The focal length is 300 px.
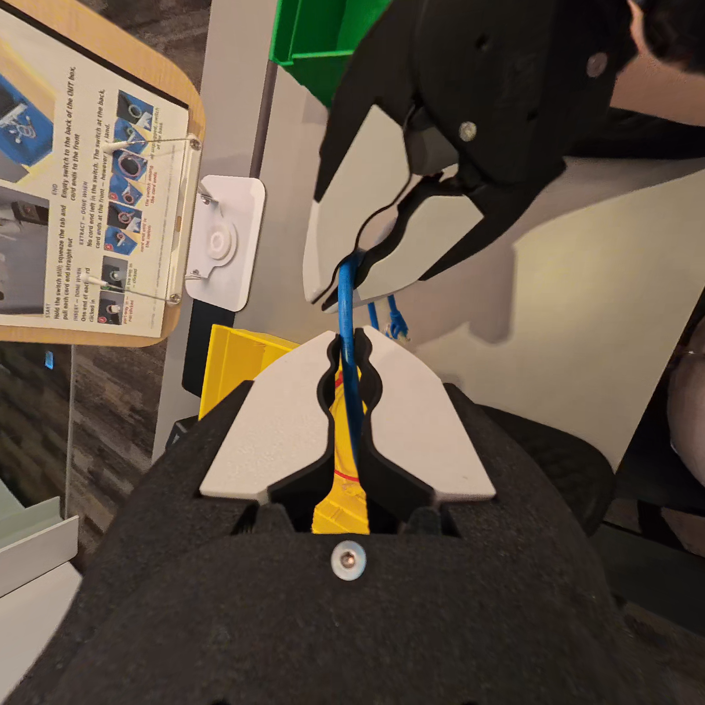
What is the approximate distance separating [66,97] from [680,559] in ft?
2.884

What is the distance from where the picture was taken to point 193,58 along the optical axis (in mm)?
1509

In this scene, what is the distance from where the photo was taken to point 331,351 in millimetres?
112

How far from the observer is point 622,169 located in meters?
0.297

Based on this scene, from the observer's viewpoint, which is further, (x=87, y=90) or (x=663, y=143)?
(x=87, y=90)

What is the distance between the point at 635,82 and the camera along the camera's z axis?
0.205 metres

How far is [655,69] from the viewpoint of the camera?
195 millimetres

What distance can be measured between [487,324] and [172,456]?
361 millimetres

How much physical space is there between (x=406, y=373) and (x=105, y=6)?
310.1 centimetres

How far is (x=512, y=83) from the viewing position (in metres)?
0.101

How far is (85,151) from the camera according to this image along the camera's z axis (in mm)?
315

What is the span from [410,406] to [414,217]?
0.293 ft

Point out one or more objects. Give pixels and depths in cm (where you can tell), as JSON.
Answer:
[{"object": "white mount", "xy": [225, 240], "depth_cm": 52.3}, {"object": "green bin", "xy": [316, 38], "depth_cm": 38.7}, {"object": "wooden board", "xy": [170, 85], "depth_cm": 34.4}, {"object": "blue ethernet cord", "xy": [345, 297]}]

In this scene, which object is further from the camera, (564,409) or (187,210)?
(187,210)

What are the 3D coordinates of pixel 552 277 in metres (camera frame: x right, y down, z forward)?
(0.222, -0.083, 0.328)

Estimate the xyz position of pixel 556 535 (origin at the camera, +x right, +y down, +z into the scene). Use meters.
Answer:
(0.039, 0.035, 0.057)

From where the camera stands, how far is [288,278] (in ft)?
1.585
